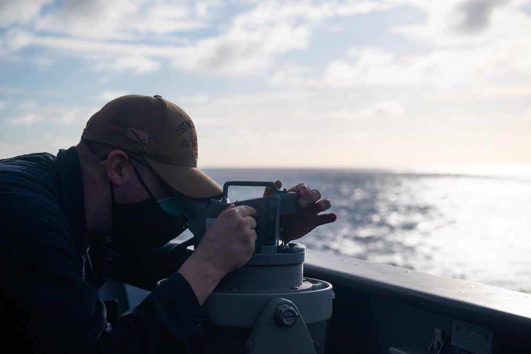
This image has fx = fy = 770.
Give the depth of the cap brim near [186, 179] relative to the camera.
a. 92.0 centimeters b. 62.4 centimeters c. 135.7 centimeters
c
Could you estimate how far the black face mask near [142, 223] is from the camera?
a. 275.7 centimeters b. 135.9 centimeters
b
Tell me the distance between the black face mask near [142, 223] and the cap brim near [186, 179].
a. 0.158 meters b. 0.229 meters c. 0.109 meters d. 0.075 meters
c
